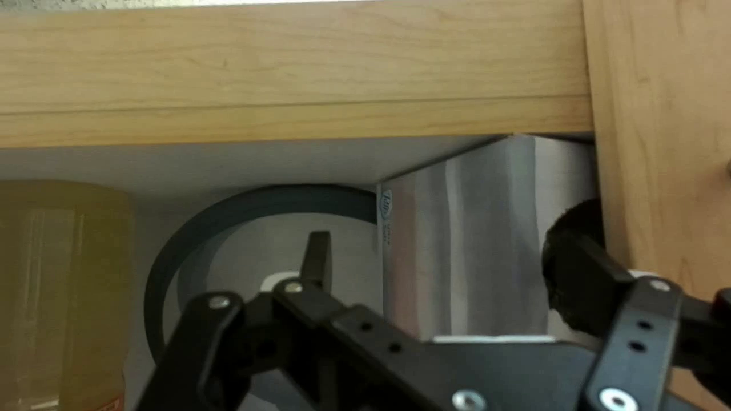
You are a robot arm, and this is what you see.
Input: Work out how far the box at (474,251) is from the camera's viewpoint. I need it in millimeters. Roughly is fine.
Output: 195 millimetres
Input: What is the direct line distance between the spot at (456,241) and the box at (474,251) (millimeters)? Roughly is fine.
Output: 12 millimetres
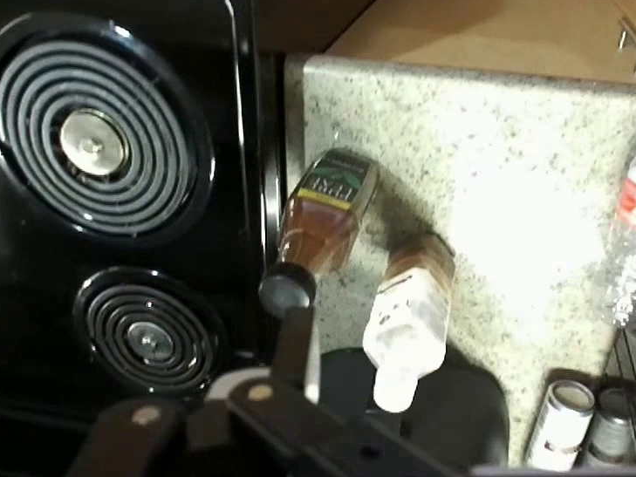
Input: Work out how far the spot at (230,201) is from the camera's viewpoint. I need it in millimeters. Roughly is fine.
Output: 617 millimetres
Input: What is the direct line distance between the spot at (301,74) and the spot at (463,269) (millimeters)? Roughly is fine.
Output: 259 millimetres
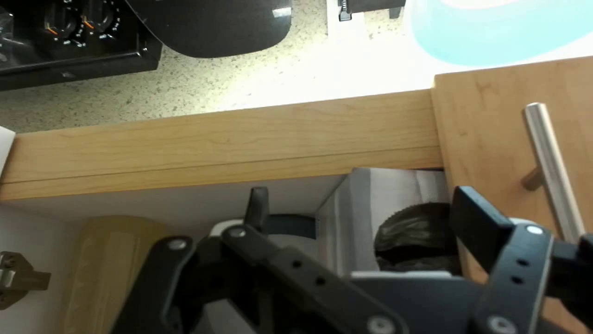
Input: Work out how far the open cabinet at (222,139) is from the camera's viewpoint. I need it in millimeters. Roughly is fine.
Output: 280 millimetres
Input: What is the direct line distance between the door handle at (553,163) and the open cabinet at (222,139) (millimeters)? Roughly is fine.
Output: 222 millimetres
